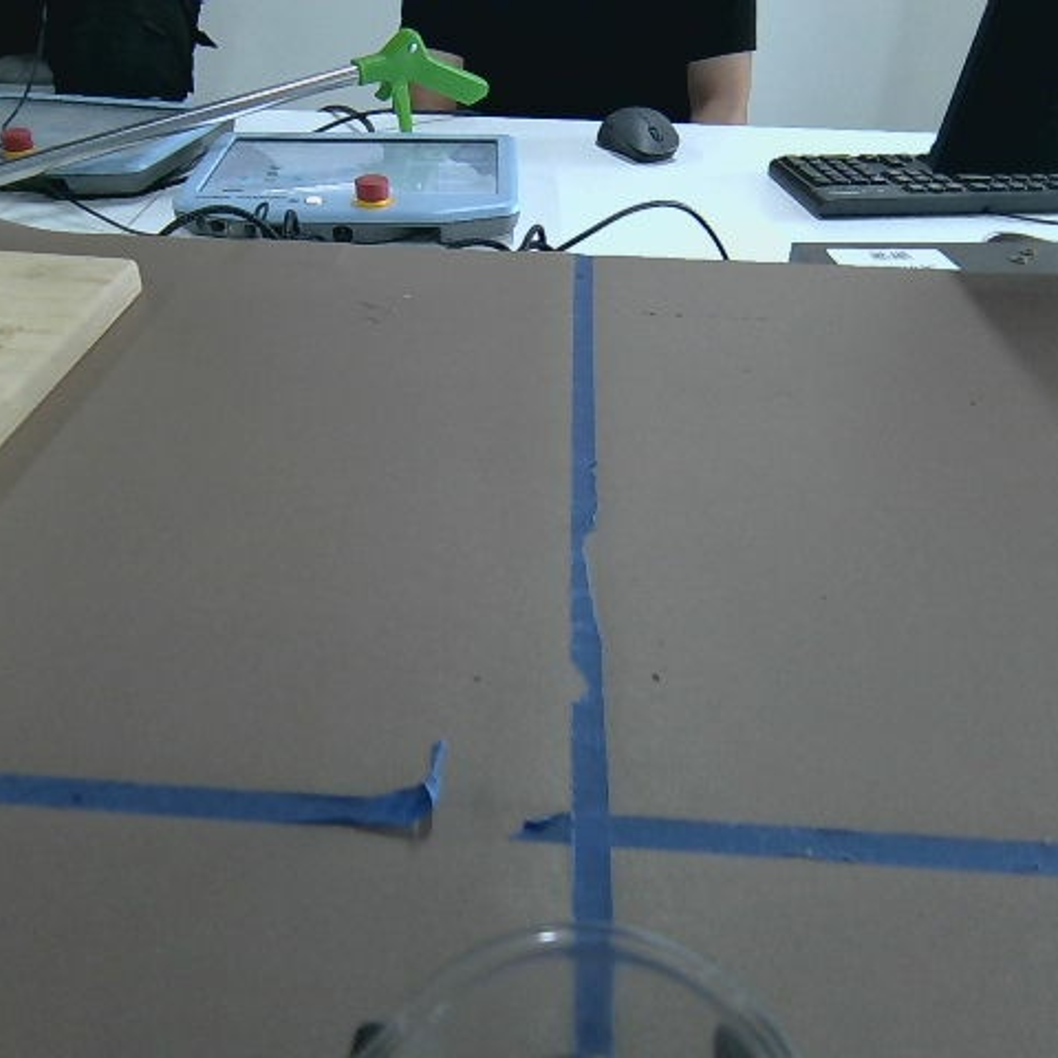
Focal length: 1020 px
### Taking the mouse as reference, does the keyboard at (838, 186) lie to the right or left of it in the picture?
right

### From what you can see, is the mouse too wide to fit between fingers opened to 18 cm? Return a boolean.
false

